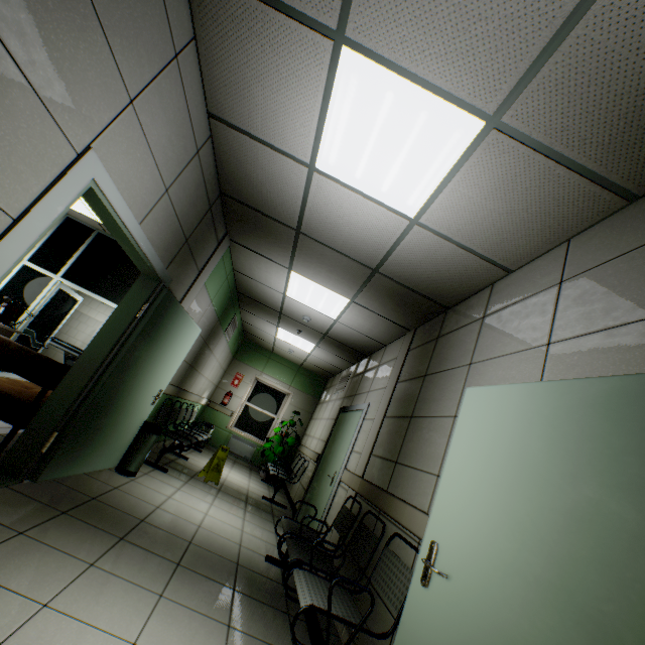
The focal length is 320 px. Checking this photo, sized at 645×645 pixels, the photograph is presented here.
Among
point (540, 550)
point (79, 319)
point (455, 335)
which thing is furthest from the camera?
point (79, 319)

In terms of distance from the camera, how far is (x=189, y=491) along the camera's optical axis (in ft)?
15.1

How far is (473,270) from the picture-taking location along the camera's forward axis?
305 centimetres

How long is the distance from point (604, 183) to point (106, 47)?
2.88 meters

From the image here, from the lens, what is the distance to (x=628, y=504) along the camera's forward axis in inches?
44.8

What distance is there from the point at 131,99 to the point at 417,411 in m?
3.43

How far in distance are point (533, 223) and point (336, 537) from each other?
148 inches

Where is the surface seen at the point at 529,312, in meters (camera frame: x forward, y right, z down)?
(2.39, 1.54, -0.07)

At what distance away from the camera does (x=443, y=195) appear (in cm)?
246

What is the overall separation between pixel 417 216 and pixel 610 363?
1.72 m

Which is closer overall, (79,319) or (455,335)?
(455,335)

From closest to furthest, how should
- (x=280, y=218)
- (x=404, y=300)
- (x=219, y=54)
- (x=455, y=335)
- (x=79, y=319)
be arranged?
(x=219, y=54) → (x=455, y=335) → (x=280, y=218) → (x=404, y=300) → (x=79, y=319)

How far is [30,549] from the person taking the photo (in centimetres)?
201

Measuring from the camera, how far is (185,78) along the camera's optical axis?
91.1 inches

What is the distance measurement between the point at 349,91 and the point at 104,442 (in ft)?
13.4

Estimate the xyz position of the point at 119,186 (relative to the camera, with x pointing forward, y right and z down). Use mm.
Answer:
(2203, -1387, -926)

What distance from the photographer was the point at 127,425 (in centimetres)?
388

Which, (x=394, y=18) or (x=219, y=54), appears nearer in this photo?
(x=394, y=18)

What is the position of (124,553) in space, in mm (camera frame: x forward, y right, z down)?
(2422, -1487, 1737)

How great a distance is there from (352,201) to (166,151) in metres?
1.55

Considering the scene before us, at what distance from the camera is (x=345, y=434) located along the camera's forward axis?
5.42 meters

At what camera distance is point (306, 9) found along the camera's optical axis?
1779mm

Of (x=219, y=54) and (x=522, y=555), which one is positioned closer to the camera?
(x=522, y=555)
